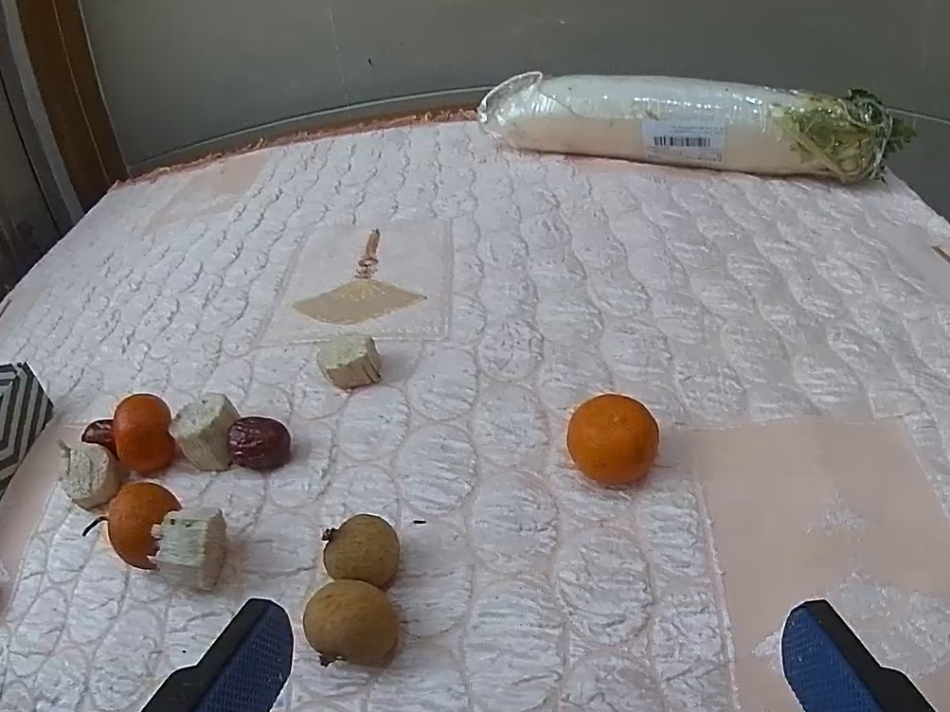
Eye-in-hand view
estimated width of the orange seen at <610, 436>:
0.032 metres.
